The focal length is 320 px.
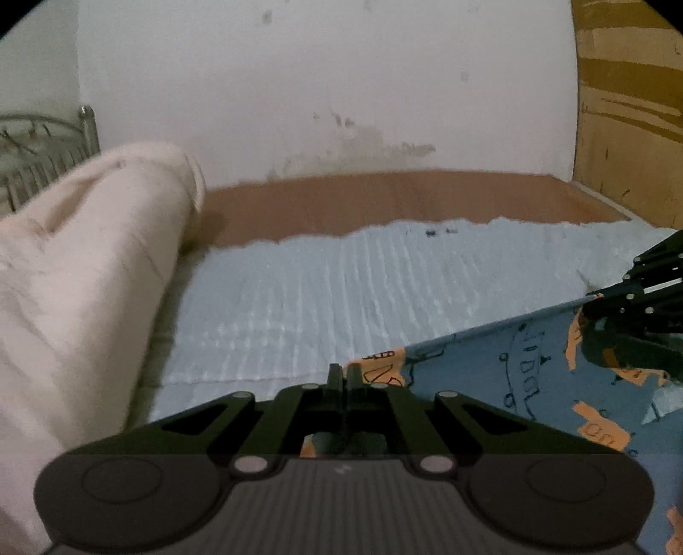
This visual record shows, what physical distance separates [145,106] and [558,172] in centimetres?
190.8

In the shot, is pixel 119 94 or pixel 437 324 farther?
pixel 119 94

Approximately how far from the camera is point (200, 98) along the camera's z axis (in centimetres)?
100.7

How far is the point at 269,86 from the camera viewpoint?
1.009m

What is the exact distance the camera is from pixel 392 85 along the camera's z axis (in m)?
1.016

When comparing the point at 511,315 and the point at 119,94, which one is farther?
the point at 119,94

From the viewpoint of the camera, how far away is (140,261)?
0.300 meters

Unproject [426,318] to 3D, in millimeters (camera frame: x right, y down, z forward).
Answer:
(88, 26, 331)

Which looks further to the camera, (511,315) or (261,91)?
(261,91)

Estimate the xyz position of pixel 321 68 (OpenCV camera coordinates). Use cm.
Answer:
(-8.5, -85.6, 97.5)

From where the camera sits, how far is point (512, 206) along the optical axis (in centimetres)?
79.8

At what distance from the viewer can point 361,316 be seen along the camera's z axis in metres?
0.343

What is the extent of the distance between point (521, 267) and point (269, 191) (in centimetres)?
88.7

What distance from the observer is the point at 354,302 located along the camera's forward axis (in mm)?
365

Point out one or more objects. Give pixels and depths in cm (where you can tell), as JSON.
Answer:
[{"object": "pants", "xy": [504, 376]}, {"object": "rolled cream duvet", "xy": [77, 273], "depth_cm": 21.7}, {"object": "light blue bedsheet", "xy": [341, 290], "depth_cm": 38.5}, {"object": "wooden panel", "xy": [628, 106]}, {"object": "brown mattress strip", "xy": [384, 200], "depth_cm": 87.2}]

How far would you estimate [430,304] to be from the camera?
0.348 metres

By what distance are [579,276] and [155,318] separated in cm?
59.1

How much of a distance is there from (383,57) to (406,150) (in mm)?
401
